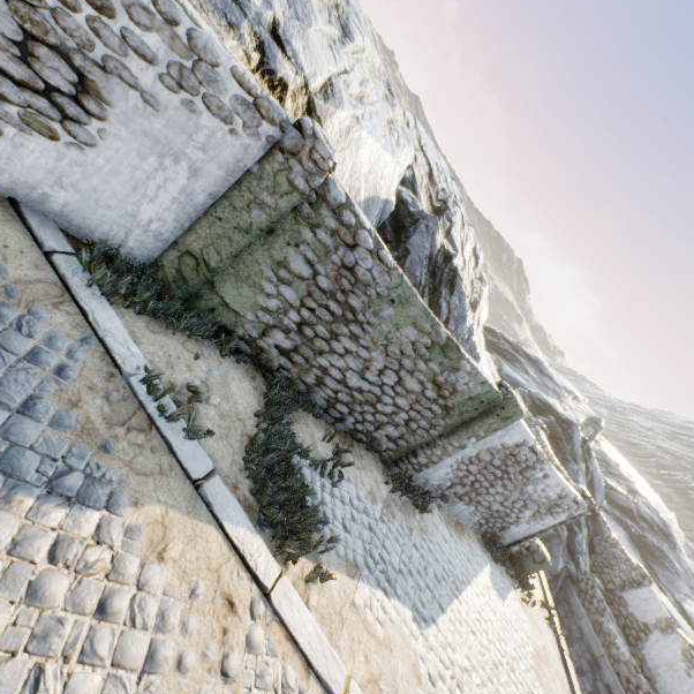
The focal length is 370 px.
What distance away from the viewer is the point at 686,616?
75.8 ft

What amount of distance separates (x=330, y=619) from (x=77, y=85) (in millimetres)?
6608

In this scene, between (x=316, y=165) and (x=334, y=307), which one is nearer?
(x=316, y=165)

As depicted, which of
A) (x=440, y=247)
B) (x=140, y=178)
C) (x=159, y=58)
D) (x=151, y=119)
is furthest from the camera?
(x=440, y=247)

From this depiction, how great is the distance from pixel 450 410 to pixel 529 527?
638 centimetres

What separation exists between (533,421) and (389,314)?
557 inches

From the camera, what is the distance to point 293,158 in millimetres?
4547

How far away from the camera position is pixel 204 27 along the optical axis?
3638 millimetres

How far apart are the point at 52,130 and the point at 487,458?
952 cm

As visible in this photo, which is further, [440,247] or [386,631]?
[440,247]

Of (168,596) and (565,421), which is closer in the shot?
(168,596)

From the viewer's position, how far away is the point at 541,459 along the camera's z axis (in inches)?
358

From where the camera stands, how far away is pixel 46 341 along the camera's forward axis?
12.3ft

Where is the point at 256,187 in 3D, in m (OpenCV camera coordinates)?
(-1.16, -2.06, 4.72)

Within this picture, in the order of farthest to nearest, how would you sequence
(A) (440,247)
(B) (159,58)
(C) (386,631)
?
(A) (440,247) → (C) (386,631) → (B) (159,58)

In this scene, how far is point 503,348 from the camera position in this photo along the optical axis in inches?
1139

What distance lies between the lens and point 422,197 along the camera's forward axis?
12.9m

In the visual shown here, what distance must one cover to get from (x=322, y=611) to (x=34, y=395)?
3.99 m

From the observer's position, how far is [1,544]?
8.78 ft

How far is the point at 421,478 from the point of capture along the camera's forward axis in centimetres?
906

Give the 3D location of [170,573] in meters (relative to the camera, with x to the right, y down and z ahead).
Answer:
(-1.62, 2.07, 3.47)

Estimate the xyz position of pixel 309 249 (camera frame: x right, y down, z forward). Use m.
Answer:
(-0.53, -1.41, 5.31)

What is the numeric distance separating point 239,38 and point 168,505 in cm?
549
